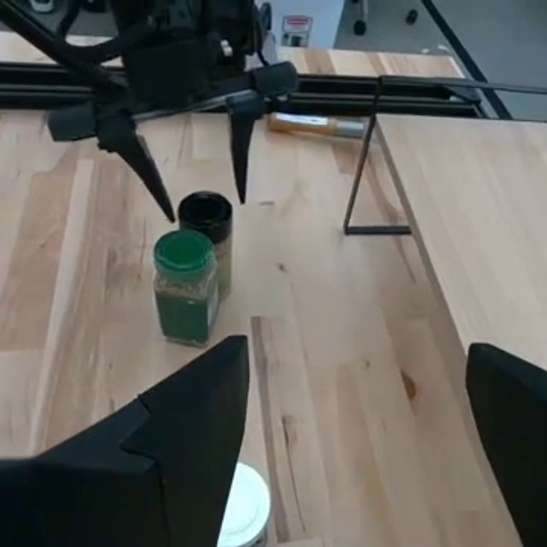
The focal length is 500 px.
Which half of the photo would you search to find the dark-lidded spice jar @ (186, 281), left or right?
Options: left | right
left
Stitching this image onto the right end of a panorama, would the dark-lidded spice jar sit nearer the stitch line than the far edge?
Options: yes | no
yes
